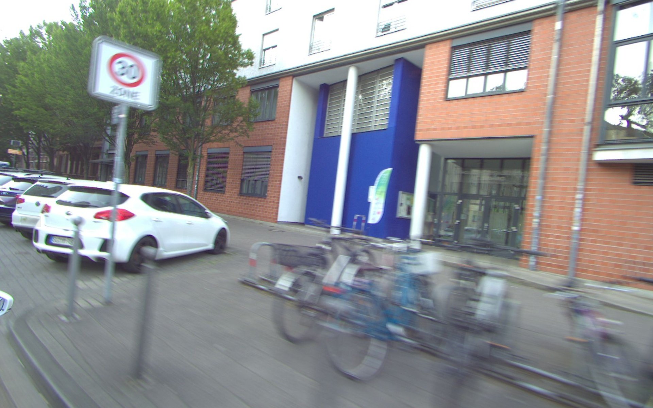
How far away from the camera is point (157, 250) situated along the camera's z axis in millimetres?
6137

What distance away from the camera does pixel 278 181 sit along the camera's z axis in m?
16.1

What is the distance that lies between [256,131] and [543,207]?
13202 millimetres

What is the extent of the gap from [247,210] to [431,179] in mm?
9299

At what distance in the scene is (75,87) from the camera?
1823cm

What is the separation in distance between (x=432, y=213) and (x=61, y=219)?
1262cm

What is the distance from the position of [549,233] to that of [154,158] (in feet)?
82.5

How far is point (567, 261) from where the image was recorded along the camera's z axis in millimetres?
8820

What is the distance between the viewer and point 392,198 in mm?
12971

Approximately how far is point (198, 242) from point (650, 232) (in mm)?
10383

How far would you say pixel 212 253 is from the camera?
8.20m

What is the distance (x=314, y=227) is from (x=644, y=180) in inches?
454

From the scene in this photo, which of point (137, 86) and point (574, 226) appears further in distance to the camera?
point (574, 226)

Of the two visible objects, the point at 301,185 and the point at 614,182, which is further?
the point at 301,185

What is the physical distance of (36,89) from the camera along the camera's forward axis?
20768 mm

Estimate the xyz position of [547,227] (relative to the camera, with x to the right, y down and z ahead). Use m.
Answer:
(5.97, 0.37, 9.14)

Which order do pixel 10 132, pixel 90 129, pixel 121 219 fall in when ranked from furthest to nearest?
pixel 10 132
pixel 90 129
pixel 121 219

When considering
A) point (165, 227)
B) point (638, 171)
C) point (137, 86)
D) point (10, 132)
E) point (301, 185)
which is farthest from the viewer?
point (10, 132)

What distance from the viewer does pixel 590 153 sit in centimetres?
865

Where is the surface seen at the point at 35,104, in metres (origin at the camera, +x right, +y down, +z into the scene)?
(-19.78, -7.09, 22.74)

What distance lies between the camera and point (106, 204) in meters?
5.46

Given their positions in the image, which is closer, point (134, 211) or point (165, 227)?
point (134, 211)

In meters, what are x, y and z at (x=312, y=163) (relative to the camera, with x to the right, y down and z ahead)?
(-0.77, -2.34, 16.50)
